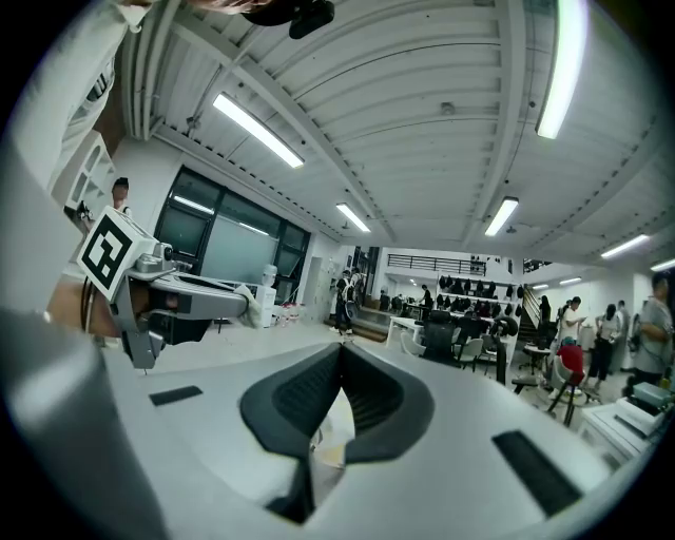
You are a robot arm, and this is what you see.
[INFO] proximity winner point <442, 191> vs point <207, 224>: point <442, 191>
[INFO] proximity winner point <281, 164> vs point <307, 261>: point <281, 164>
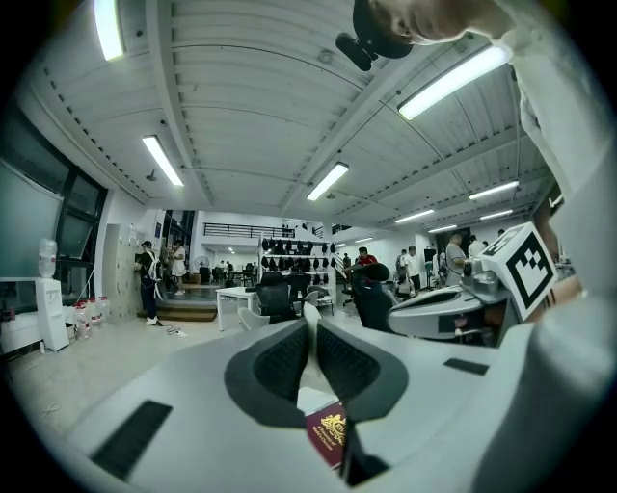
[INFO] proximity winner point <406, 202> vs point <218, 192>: point <218, 192>
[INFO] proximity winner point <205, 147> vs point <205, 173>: point <205, 147>
